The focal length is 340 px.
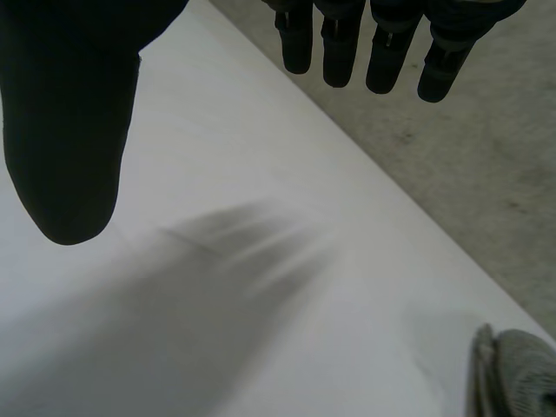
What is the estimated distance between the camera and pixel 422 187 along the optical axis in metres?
0.617

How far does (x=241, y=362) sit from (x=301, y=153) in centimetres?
30.8

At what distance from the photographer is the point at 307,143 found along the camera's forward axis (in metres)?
0.488

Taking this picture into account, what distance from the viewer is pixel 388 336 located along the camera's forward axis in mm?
278

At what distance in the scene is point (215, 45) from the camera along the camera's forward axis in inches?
21.98

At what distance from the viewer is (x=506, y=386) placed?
25.4 centimetres

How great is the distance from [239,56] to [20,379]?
572 mm

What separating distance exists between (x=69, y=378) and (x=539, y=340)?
41.3 centimetres

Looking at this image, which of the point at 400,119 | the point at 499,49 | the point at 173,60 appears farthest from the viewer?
the point at 400,119

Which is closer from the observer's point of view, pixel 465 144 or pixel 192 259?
pixel 192 259

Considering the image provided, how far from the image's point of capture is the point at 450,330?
0.346m

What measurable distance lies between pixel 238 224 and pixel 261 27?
61.6 cm

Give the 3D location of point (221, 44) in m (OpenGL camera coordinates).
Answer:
(-0.091, 0.276, -0.584)

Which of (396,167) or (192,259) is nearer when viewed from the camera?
(192,259)

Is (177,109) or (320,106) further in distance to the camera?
(320,106)

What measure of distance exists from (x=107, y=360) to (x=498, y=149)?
608 millimetres

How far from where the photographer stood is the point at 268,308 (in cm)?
22.3

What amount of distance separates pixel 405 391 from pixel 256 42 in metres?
0.717

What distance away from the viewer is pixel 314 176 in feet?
1.379

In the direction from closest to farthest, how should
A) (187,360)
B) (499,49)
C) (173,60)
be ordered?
(187,360), (173,60), (499,49)

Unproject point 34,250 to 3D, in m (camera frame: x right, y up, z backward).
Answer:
(-0.116, -0.022, -0.163)

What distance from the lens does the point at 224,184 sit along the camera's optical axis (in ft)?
0.962

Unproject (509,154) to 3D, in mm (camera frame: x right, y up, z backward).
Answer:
(373, 82, -539)
